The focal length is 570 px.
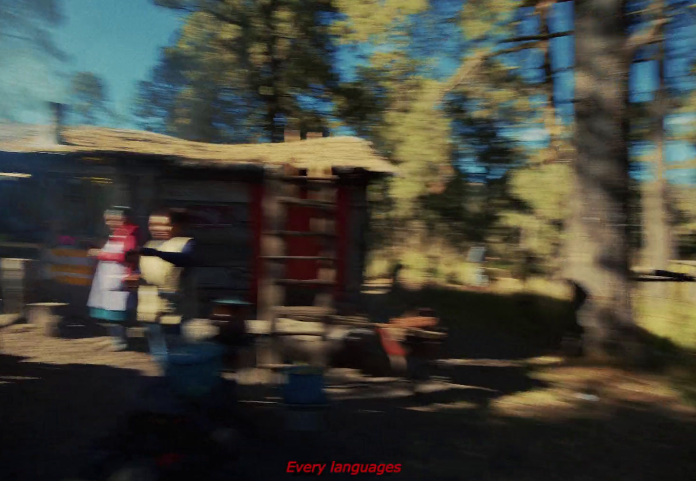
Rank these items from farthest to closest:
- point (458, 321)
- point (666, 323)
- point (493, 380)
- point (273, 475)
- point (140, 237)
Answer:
point (458, 321)
point (666, 323)
point (140, 237)
point (493, 380)
point (273, 475)

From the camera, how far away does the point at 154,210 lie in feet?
28.9

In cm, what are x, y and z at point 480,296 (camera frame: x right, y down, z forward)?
(335, 141, 1458)

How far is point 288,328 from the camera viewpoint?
570cm

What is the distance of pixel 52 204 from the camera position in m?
9.65

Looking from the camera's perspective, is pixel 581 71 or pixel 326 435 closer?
pixel 326 435

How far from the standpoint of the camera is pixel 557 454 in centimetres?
445

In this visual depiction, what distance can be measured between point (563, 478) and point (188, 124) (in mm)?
19385

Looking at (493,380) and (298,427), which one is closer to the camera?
(298,427)

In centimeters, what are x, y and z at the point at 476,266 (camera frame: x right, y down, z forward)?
(429, 85, 1921)

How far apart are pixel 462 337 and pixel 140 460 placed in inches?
318

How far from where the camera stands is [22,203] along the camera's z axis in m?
11.3

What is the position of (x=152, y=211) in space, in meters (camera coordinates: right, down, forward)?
(-3.01, -0.44, 8.81)

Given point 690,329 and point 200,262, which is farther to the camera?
point 690,329

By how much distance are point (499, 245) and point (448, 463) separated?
1056 centimetres

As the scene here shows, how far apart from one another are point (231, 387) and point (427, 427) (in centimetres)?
182

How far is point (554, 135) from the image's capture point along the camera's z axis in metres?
10.9

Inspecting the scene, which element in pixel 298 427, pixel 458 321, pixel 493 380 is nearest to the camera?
pixel 298 427

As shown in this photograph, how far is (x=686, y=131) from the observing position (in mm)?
10254

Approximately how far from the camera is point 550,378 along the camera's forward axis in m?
6.91

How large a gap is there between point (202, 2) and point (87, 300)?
42.5ft

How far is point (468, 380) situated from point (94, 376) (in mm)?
4193

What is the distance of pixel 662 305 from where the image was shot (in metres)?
12.4
